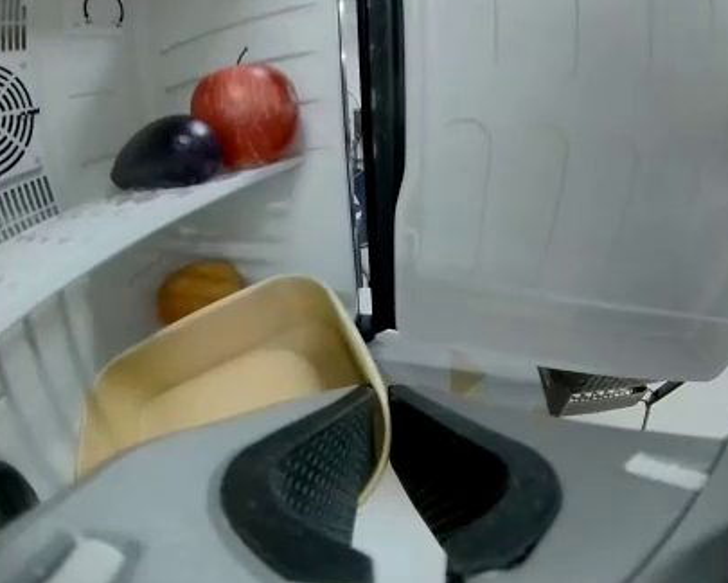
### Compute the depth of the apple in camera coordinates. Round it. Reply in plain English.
That's 14 cm.

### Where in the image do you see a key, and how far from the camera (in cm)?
No key in view, so I can't say.

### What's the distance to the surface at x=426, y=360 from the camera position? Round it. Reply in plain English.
Around 32 cm.

